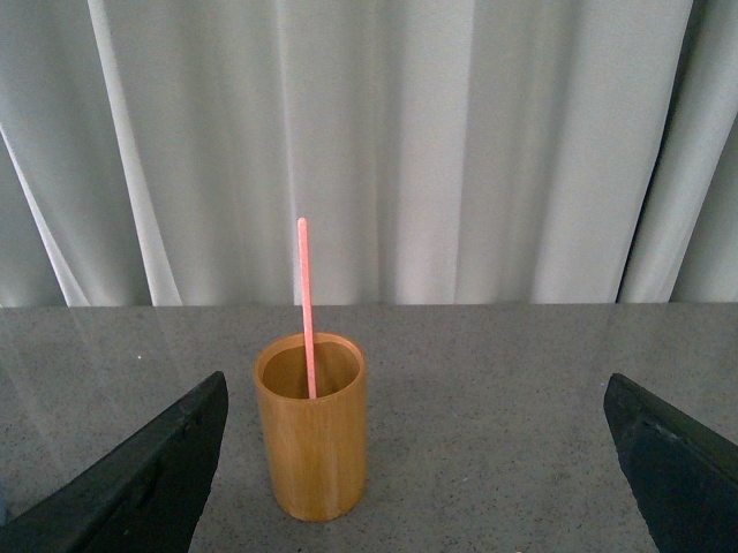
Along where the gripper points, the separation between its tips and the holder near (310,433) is 14.8cm.
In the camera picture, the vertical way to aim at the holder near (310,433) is down.
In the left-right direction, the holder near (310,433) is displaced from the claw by 5.0cm to the left.
